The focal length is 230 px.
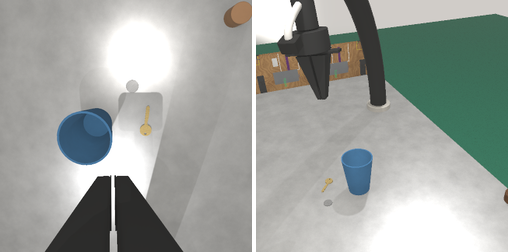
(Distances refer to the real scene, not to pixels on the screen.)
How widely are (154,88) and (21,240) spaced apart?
0.423 metres

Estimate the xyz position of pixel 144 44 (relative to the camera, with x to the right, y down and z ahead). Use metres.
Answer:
(0.030, -0.135, 0.373)

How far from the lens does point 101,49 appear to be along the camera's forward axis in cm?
37.8

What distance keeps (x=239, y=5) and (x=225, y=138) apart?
0.210 meters

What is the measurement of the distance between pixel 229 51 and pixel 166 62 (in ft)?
0.332

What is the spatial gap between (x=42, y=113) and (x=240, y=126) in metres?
0.353

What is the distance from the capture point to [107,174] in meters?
0.432

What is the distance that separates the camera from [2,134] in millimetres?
424

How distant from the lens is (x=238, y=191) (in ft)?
1.396

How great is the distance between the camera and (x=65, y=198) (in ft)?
1.472

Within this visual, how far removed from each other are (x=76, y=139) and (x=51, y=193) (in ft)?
0.511

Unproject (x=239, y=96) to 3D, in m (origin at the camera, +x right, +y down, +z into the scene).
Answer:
(0.190, -0.050, 0.385)

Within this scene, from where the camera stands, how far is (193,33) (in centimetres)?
36.5

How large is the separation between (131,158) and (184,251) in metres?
0.228

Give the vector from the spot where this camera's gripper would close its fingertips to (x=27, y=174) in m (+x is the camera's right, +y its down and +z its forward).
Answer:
(-0.187, 0.058, 0.302)

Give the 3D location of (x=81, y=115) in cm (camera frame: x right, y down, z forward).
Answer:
(-7.4, -1.7, 37.4)

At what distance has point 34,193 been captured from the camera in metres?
0.450

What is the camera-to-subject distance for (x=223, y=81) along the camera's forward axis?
14.97 inches

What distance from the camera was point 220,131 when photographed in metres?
0.401
